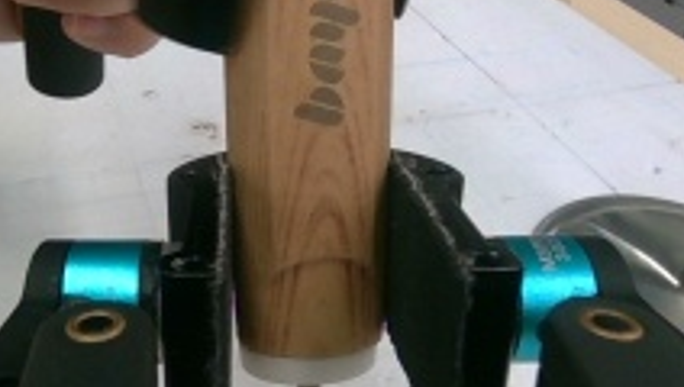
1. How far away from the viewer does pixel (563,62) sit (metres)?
0.533
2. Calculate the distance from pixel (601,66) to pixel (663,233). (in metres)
0.198
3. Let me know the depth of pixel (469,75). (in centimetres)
50.4
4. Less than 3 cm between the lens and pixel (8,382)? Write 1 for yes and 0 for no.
0
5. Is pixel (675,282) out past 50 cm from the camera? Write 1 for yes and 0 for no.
0
